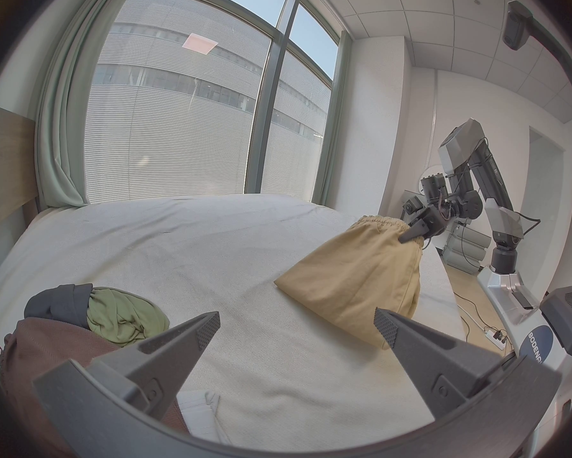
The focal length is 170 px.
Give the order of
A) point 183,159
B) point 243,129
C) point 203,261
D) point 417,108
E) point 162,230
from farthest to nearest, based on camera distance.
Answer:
point 417,108 → point 243,129 → point 183,159 → point 162,230 → point 203,261

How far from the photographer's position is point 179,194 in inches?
43.95

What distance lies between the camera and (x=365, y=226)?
0.31 metres

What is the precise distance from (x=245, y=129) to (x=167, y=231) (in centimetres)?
123.2

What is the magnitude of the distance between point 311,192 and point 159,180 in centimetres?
171.5

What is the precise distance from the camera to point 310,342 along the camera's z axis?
0.23 meters

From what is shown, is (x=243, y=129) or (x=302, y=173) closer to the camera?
(x=243, y=129)

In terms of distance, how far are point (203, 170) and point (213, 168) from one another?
0.297ft

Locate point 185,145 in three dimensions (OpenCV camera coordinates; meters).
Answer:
(-0.740, -0.611, 1.027)

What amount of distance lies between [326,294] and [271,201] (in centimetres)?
105.8

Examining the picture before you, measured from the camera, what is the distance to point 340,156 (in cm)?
200.9

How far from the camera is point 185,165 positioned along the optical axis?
1079 millimetres

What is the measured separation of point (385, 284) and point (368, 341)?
9.2cm

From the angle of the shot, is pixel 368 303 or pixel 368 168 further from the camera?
pixel 368 168

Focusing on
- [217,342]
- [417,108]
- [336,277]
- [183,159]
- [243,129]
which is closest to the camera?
[217,342]

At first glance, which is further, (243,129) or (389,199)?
(389,199)

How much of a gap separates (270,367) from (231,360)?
5.3 cm

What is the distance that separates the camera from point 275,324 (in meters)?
0.25

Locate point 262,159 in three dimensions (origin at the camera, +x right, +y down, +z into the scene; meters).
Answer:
(-0.219, -0.635, 1.448)

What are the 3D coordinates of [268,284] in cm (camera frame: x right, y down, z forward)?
(-3.9, 11.9, 34.6)

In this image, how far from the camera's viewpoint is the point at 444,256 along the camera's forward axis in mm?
1838

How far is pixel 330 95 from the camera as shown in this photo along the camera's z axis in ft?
5.79

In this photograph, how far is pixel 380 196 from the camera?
6.037 ft
